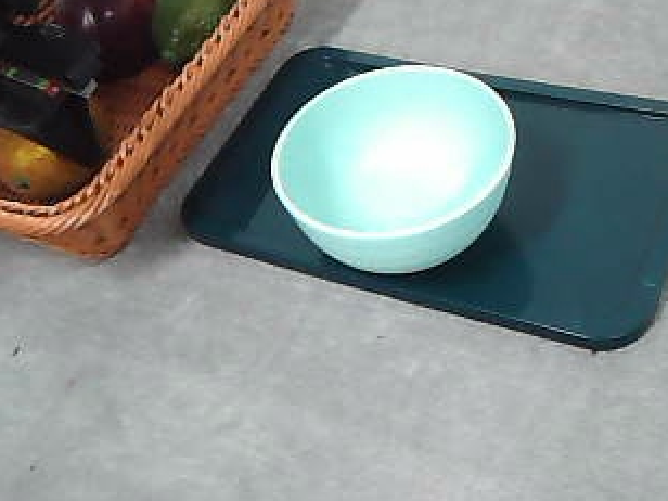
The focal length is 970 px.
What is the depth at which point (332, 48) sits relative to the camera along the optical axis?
24.66 inches

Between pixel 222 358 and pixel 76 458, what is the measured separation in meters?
0.084

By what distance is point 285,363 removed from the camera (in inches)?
18.94

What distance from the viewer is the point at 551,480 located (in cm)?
41.0

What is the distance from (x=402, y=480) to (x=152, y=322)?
6.61 inches

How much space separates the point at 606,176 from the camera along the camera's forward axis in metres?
0.512

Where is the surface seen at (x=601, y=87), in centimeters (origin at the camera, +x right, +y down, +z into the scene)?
(15.2, -9.2, 56.2)

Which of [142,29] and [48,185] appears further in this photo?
[142,29]

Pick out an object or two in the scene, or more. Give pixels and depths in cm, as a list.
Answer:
- golden fruit (29, 165): 54.9 cm
- basket (159, 142): 53.0 cm
- plate (625, 230): 48.6 cm

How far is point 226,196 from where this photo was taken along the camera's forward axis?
563 millimetres

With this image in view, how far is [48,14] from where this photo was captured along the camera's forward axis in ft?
2.166

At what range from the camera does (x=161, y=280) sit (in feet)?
1.752

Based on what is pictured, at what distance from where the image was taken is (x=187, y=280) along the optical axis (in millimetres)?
530

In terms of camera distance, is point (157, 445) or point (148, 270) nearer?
point (157, 445)

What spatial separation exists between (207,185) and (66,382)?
0.467 feet

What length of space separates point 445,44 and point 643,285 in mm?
225

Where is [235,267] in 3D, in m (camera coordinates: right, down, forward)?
(-0.053, 0.010, 0.531)

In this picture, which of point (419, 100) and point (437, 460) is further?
point (419, 100)
